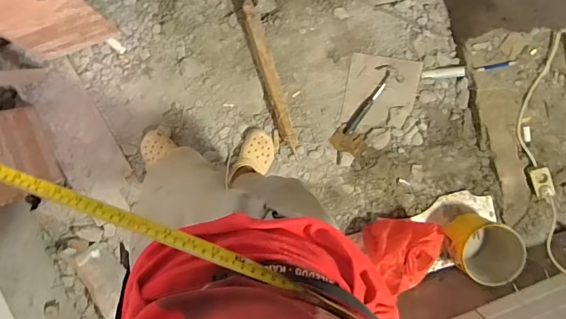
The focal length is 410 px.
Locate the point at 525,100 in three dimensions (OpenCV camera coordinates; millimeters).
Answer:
(840, -208, 1416)

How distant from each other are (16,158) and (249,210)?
978 mm

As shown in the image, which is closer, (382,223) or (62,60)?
(62,60)

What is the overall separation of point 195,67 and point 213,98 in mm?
117

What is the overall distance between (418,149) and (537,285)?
1.771ft

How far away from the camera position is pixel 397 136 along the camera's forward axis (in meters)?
1.44

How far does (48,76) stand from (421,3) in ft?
4.07

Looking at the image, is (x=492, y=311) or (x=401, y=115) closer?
(x=492, y=311)

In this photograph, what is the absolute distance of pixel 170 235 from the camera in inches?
15.26

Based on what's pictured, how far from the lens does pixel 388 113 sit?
1418 millimetres

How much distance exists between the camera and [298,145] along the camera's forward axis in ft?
4.68

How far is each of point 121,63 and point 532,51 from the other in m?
1.36

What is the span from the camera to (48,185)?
0.41 m

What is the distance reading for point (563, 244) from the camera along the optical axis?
1378 millimetres

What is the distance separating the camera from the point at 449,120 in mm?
1449

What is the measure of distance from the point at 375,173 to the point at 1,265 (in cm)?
120.5

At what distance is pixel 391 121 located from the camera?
1428mm

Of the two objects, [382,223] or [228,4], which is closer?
[228,4]

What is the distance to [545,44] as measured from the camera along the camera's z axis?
4.480 feet

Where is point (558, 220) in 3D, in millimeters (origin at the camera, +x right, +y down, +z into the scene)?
(1002, 218, 1515)

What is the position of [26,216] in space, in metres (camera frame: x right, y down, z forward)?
(-0.811, 0.177, 1.273)
